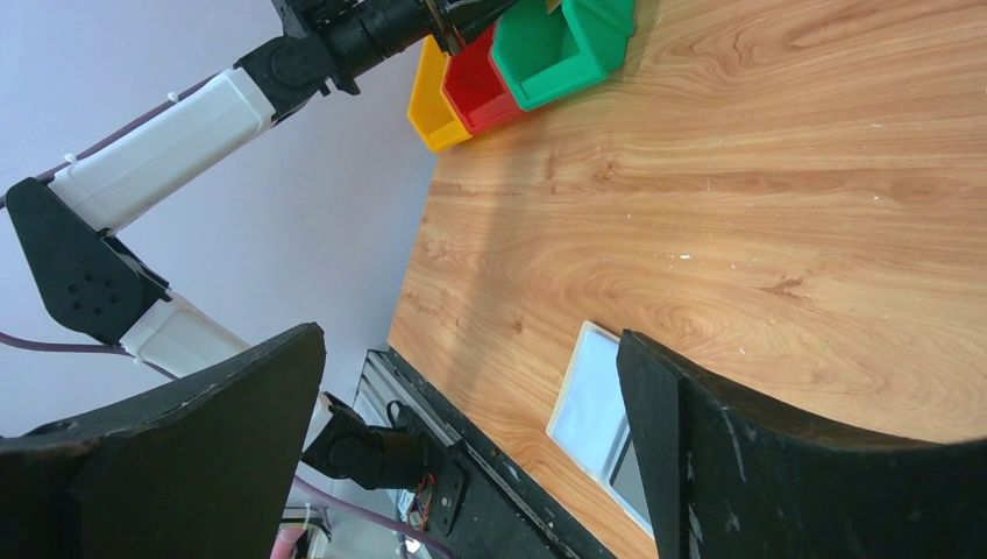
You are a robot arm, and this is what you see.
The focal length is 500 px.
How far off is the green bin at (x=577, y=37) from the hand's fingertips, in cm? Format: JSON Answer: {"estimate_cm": 35.5}
